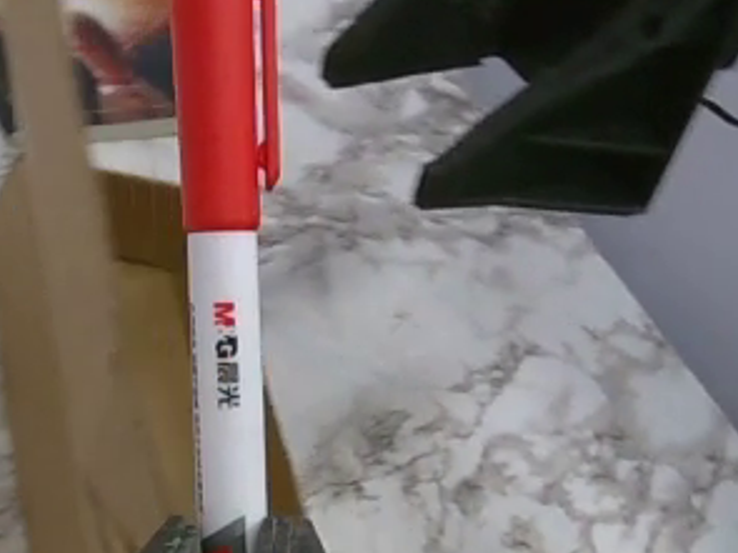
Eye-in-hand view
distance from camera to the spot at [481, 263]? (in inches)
25 inches.
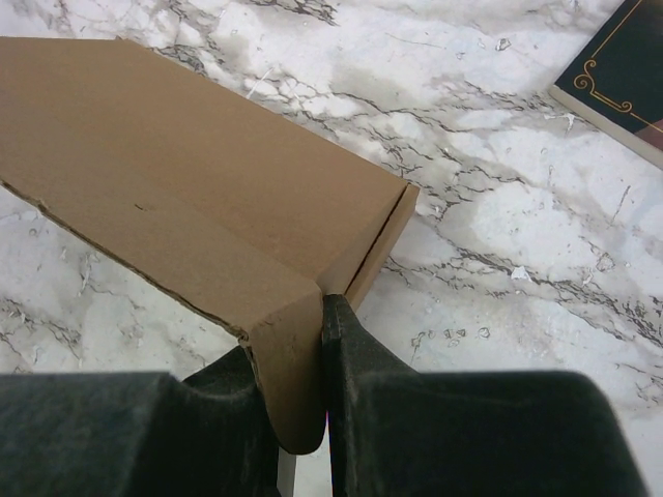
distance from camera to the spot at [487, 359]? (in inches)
9 inches.
